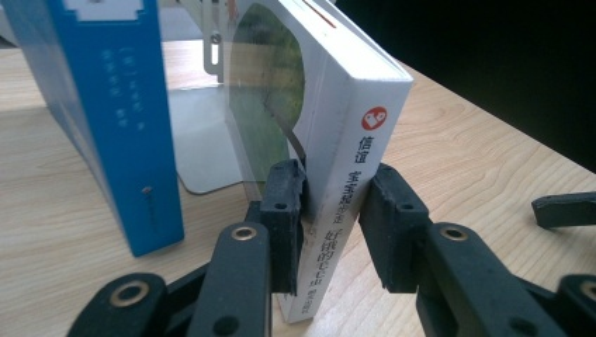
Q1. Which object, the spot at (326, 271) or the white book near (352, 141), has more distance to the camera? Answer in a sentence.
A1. That would be the spot at (326, 271).

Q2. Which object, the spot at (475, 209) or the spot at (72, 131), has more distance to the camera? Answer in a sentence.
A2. That would be the spot at (475, 209).

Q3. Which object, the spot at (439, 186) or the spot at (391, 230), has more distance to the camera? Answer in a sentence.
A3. That would be the spot at (439, 186).

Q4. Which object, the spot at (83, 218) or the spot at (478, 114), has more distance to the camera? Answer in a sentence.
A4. That would be the spot at (478, 114).

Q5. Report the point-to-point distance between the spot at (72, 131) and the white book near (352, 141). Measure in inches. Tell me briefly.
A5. Just about 7.1 in.

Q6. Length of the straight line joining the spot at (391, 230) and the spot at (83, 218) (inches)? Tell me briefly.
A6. Straight line: 6.9 in.

